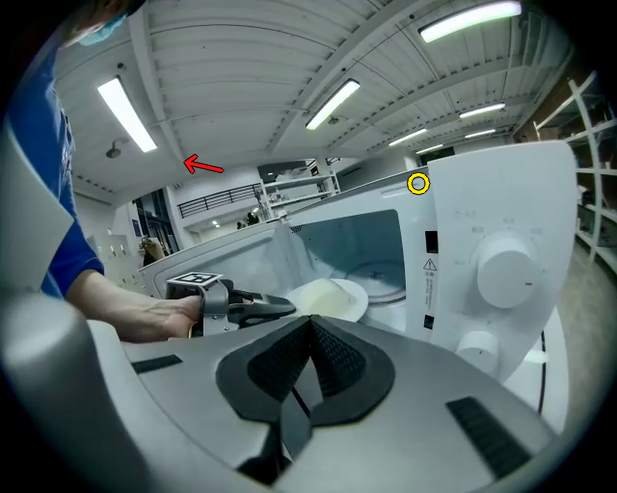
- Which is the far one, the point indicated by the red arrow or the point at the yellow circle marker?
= point indicated by the red arrow
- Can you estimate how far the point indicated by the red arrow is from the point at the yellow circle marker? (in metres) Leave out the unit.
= 3.69
